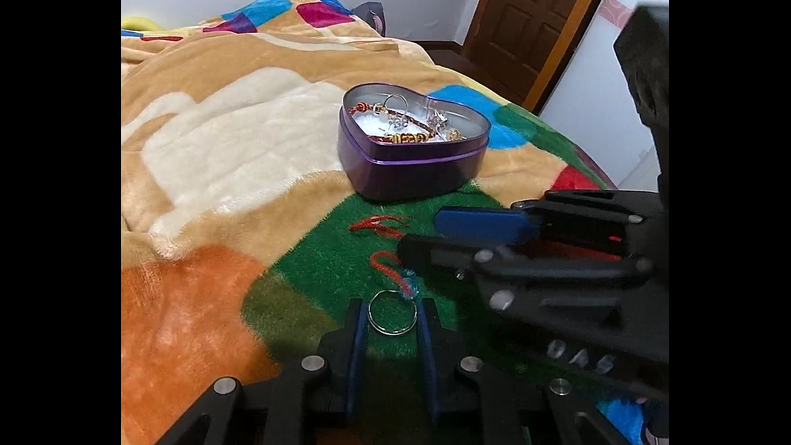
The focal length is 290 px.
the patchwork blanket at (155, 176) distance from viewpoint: 0.143 m
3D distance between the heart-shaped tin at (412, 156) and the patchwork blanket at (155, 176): 0.166 m
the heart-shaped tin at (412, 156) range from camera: 0.145 m
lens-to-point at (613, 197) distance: 0.124 m
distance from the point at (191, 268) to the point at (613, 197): 0.217 m
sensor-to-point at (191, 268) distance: 0.116 m
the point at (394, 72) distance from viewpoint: 0.268 m
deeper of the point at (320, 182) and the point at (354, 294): the point at (320, 182)
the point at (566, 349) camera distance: 0.064 m
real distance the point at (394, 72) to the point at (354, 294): 0.232 m
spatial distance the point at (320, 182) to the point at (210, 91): 0.152 m
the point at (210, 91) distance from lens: 0.196 m
